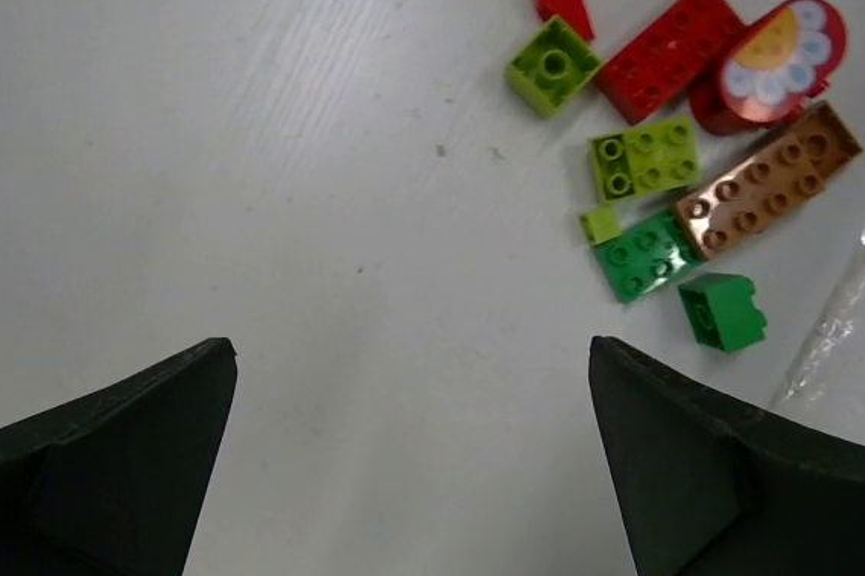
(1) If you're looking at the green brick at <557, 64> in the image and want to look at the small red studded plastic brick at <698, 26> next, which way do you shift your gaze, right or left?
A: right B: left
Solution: A
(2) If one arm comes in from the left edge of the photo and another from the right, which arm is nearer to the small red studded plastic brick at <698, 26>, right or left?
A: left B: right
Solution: B
